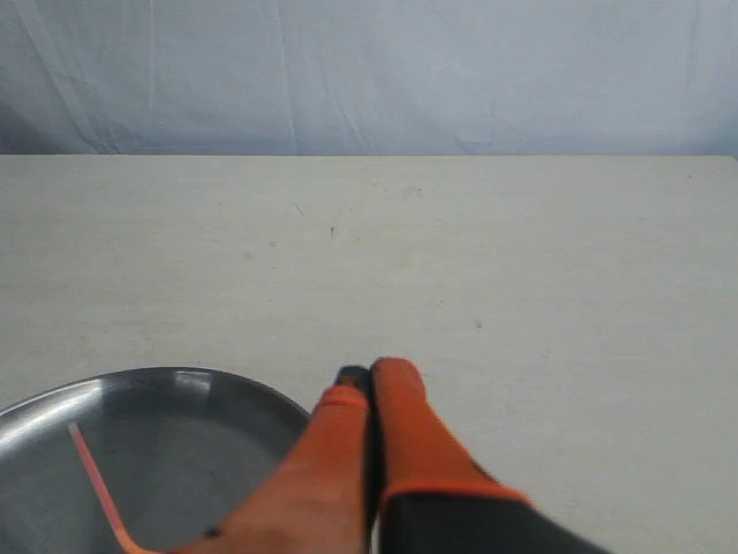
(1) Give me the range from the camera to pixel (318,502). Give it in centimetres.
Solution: ~6.9 centimetres
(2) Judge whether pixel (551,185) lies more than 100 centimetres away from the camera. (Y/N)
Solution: N
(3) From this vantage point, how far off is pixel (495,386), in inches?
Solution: ~14.4 inches
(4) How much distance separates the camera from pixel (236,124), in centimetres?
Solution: ~68.9 centimetres
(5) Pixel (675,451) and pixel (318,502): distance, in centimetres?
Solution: ~32.1 centimetres
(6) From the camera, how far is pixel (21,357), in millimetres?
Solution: ~396 millimetres
